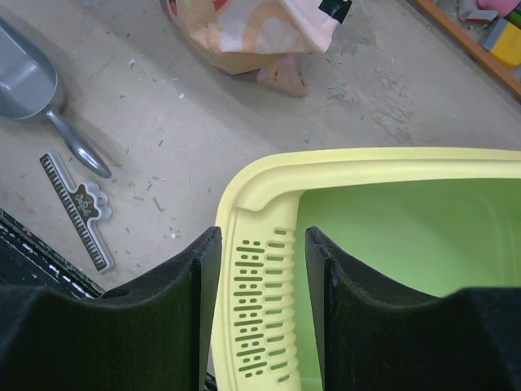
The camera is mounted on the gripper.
**Do I correct left or right to get aligned with the small notched ruler? Answer in a sentence.**
Horizontally, the small notched ruler is offset from the gripper to the left.

**For alignment with the silver scoop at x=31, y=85, would you move the gripper left or right? Answer in a sentence.**
The silver scoop lies to the gripper's left.

**Along the approach vector, what's the offset from the TCP to the silver scoop? Answer in a sentence.**
Counting only the direction the gripper points, the silver scoop is ahead of the jaw tips by 0.246 meters.

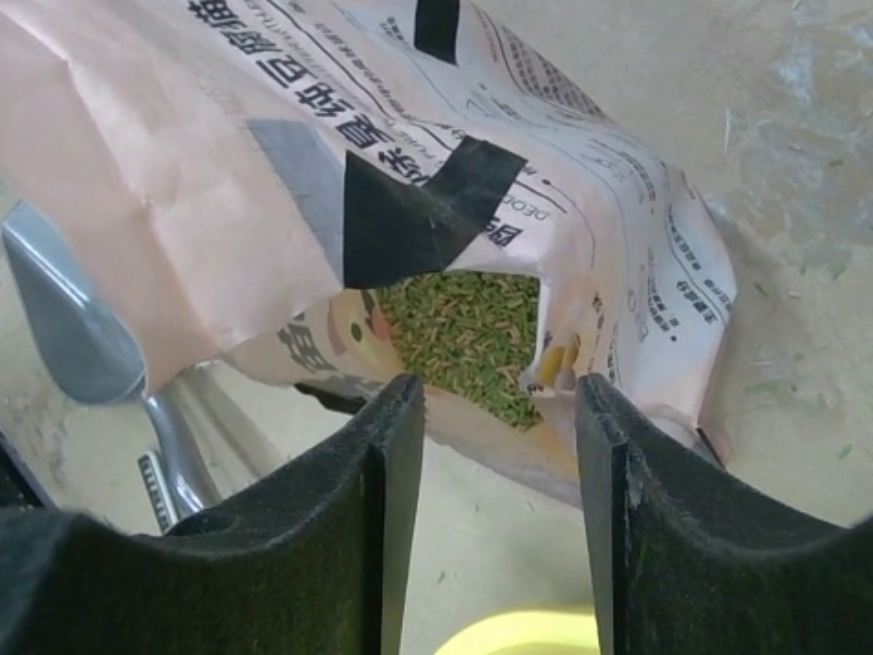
**Do I correct left or right to get aligned with the silver scoop? Answer in a sentence.**
Horizontally, the silver scoop is offset from the gripper to the left.

**Along the approach vector, what's the offset from the TCP to the silver scoop? Answer in a sentence.**
Counting only the direction the gripper points, the silver scoop is ahead of the jaw tips by 0.156 meters.

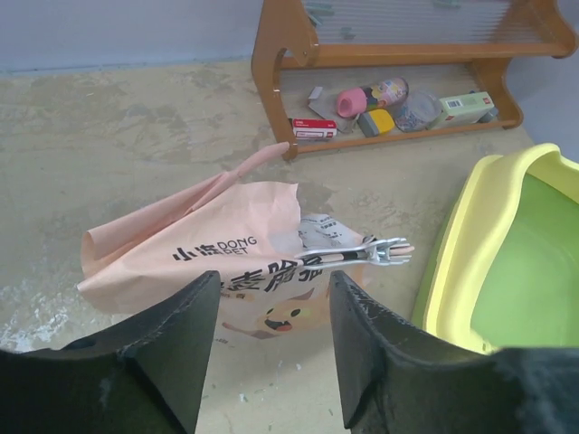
**Do I correct left or right to get aligned with the bag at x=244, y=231? Answer in a sentence.**
Horizontally, the bag is offset from the gripper to the left.

**Along the approach vector, what's the offset from the TCP to the bag? Answer in a sentence.**
Counting only the direction the gripper points, the bag is ahead of the jaw tips by 0.081 meters.

